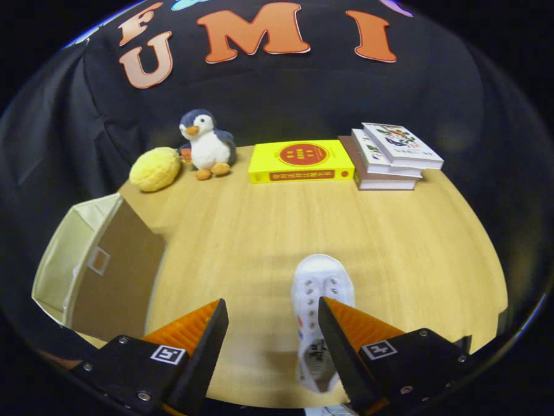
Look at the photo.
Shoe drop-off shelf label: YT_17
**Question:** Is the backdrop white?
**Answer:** No, the backdrop is black.

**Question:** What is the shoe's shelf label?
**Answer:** YT_17

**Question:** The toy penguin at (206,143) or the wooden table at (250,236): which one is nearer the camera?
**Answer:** wooden table

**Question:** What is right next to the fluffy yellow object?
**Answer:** A toy penguin

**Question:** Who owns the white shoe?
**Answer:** Can't tell from the photo

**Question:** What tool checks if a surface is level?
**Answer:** A spirit level

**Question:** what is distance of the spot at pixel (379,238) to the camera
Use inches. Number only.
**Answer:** 13.0

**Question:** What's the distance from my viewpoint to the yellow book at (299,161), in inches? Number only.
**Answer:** 19.5

